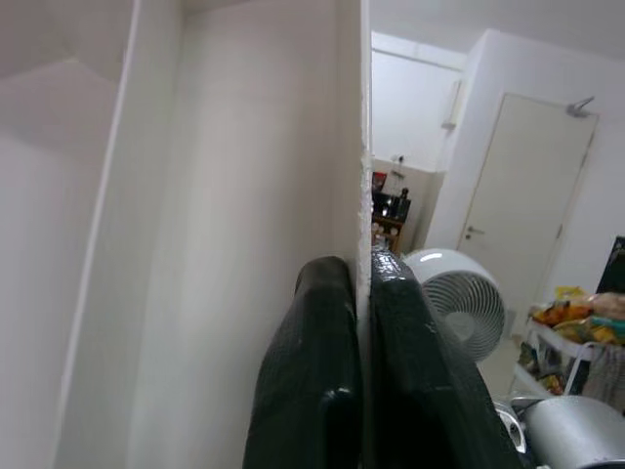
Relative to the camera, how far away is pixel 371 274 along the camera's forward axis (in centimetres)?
7.4

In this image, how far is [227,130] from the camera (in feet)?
0.536

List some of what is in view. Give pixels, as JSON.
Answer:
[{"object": "pale door", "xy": [522, 194]}, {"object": "white fan", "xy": [453, 298]}]

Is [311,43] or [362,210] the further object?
[311,43]

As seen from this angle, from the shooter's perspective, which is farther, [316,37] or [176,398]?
[316,37]

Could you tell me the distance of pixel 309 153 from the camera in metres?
0.155

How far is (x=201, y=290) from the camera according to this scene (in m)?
0.136

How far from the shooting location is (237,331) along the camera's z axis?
0.129 m

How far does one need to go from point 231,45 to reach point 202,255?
10.0 cm

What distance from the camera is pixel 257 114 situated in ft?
0.542

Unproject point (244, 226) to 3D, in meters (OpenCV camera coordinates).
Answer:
(-0.025, -0.003, 0.146)

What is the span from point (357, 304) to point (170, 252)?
0.303ft

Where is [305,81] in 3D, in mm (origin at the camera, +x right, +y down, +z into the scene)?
(-4, -65, 169)

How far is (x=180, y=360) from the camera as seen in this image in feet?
0.413

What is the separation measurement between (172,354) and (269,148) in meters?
0.084

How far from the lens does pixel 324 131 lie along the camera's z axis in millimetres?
158

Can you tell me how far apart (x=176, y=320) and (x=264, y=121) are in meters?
0.085

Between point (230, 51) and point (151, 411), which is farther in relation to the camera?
point (230, 51)
